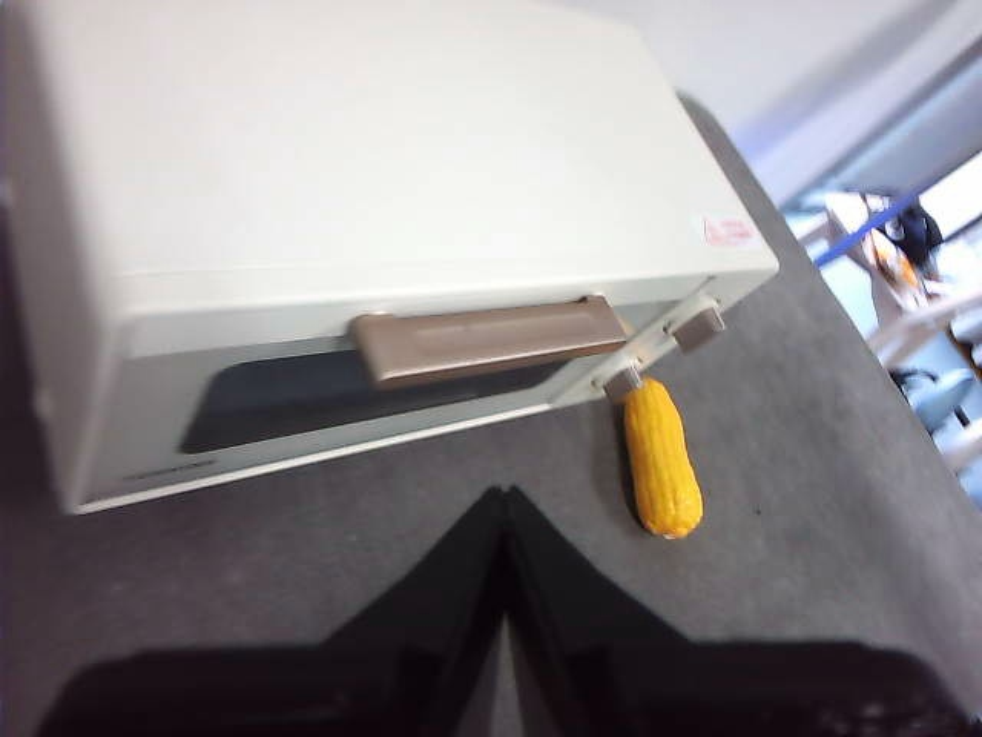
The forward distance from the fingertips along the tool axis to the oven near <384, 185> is 18.4 cm.
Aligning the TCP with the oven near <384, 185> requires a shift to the left.
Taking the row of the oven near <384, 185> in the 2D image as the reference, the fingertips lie below it.
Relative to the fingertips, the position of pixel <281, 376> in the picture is higher.
